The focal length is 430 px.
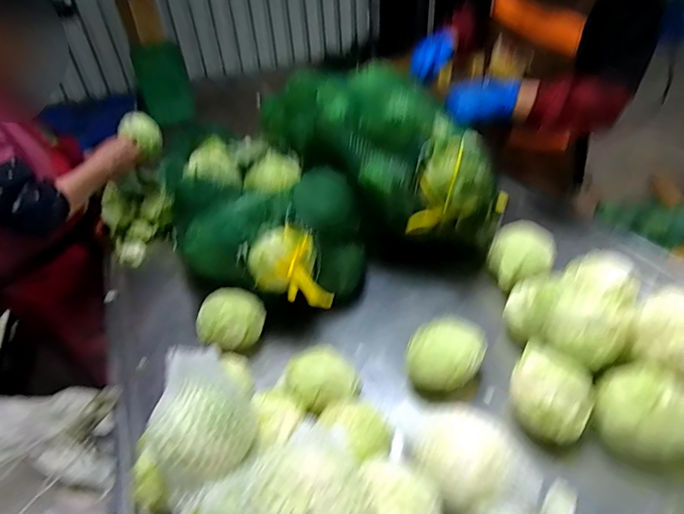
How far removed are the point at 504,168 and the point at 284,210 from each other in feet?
2.317

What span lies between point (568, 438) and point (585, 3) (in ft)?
2.828

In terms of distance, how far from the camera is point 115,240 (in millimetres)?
1014

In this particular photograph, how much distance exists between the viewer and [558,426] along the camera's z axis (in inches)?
22.84

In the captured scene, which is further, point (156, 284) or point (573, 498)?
point (156, 284)

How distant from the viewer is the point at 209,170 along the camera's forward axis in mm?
868

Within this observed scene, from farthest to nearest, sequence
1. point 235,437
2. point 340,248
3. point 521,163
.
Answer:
point 521,163 → point 340,248 → point 235,437

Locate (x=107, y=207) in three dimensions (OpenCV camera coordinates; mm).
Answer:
(-597, -124, 1094)

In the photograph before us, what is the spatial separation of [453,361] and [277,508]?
358 mm

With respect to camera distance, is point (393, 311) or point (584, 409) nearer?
point (584, 409)

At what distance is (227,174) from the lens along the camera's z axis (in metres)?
0.882

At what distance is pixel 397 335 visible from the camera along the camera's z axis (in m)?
0.821

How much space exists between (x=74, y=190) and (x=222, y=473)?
671 mm

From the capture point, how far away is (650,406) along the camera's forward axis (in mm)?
550

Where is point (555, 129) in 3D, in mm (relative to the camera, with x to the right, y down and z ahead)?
(454, -269, 942)

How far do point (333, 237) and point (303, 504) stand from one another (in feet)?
1.635

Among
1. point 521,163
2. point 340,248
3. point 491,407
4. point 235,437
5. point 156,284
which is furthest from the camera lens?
point 521,163

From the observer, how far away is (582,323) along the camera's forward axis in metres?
0.602

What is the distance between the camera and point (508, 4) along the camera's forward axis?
3.709 feet

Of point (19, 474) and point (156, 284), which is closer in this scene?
point (19, 474)

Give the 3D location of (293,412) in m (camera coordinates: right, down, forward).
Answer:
(-0.069, 0.223, 0.598)

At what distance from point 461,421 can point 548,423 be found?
0.435 ft

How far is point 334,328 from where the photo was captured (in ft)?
2.729
